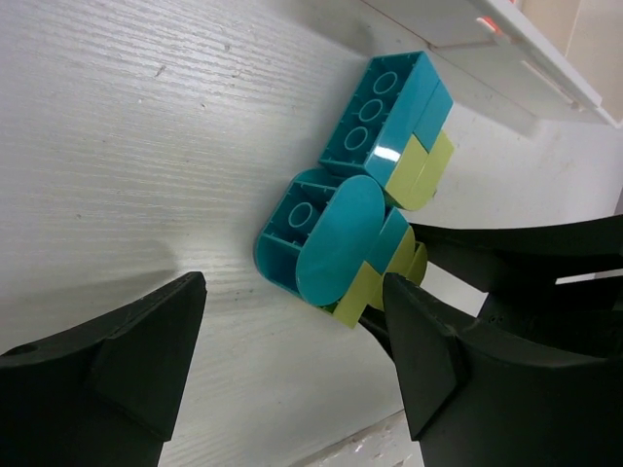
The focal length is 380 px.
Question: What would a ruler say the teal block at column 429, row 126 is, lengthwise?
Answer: 1.2 inches

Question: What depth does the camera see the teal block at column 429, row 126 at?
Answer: 7.5 inches

